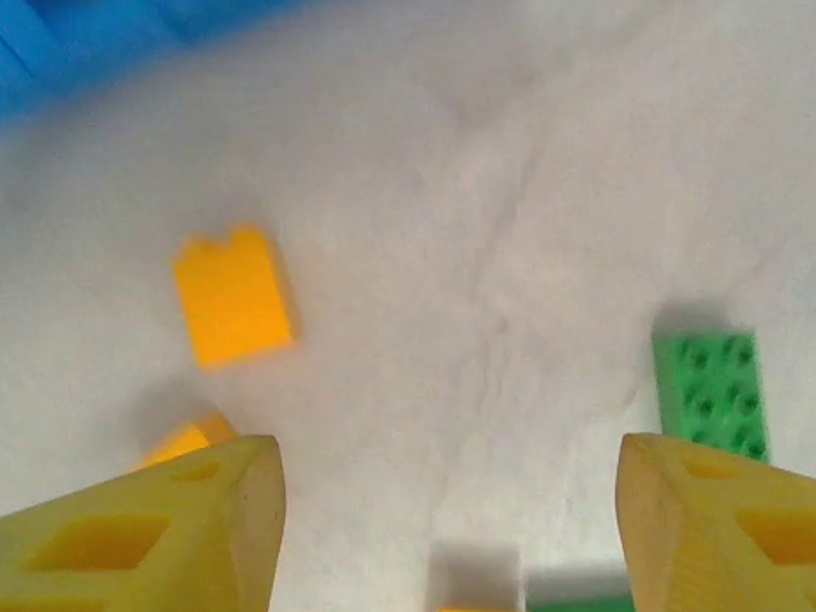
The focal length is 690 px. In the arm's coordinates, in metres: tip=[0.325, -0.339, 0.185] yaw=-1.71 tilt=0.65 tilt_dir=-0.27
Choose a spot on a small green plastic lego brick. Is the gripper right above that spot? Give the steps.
Small green plastic lego brick: at (709, 388)
Going straight down, the gripper lands at: (402, 392)
Error right in the picture ≈ 0.107 m
Error up in the picture ≈ 0.001 m
Picture right, in the arm's axes = (cos(yaw), sin(yaw)) = (cos(-1.71), sin(-1.71)) = (-0.139, -0.990)
Picture up, in the arm's axes = (-sin(yaw), cos(yaw)) = (0.990, -0.139)
Move = error right × picture right + error up × picture up = 0.107 × (-0.139, -0.990) + 0.001 × (0.990, -0.139) = (-0.014, -0.106) m
Target = tip + move = (0.325, -0.339) + (-0.014, -0.106) = (0.311, -0.445) m
Length of the move = √((-0.014)² + (-0.106)²) = 0.107 m
Lined up (within 0.02 m)? 0.107 ≥ 0.02, so no
